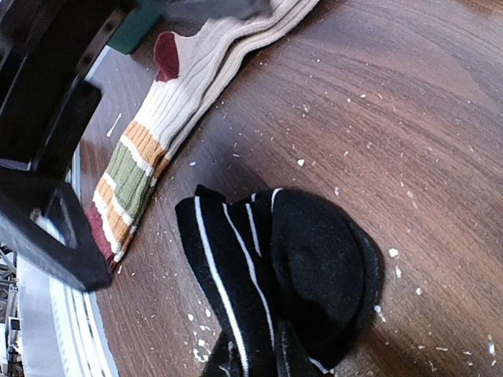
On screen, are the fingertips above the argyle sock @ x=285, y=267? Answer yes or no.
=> no
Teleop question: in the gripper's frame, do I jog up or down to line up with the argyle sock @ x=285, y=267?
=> up
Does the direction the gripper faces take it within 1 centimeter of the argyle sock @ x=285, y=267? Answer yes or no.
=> no
